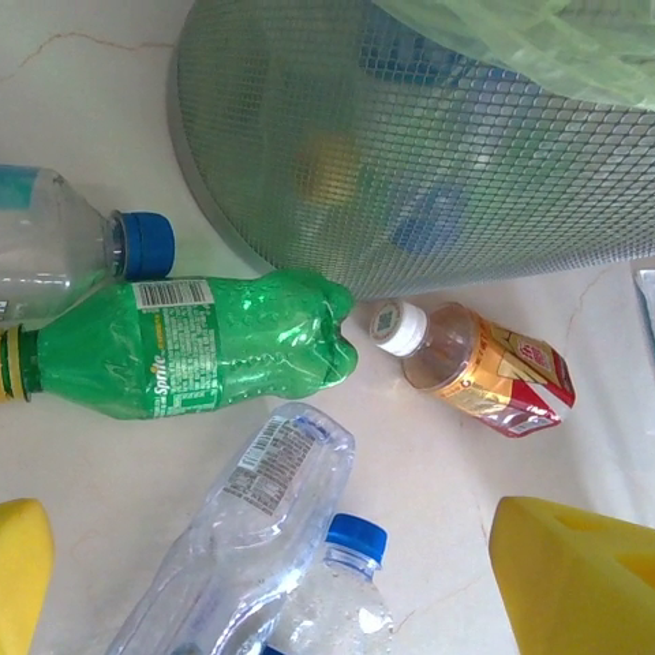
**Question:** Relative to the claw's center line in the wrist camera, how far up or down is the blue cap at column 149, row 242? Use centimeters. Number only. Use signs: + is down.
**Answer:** -0.6

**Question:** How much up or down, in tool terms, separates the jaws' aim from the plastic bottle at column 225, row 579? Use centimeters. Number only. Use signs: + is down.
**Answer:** 11.6

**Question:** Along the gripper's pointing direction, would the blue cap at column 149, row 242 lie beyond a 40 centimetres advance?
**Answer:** No.

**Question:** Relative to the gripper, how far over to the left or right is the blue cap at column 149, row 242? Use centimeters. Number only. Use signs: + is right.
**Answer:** -5.0

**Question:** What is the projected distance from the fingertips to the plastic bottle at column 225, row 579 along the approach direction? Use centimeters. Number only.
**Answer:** 8.3

